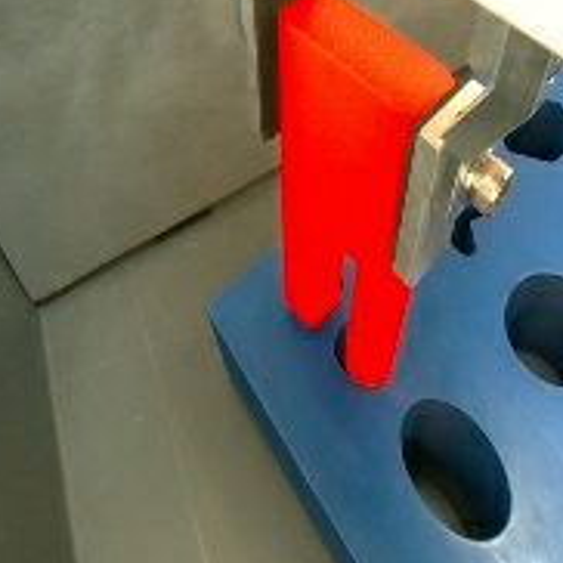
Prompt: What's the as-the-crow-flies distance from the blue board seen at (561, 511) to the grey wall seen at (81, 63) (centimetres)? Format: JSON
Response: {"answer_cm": 29}

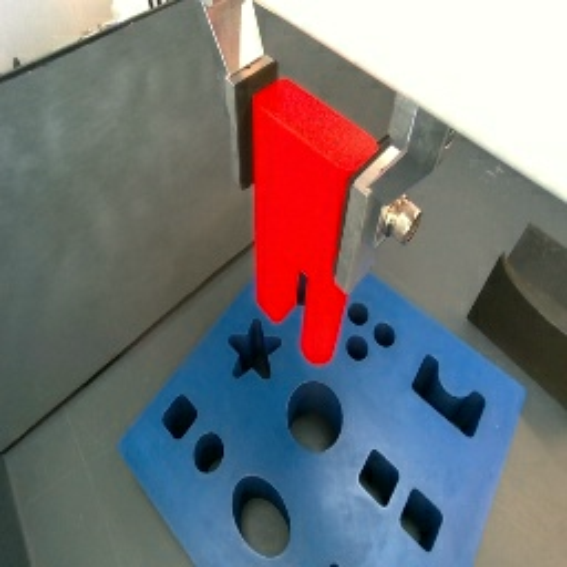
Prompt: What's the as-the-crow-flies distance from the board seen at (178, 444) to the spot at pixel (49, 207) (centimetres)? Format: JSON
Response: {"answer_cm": 20}

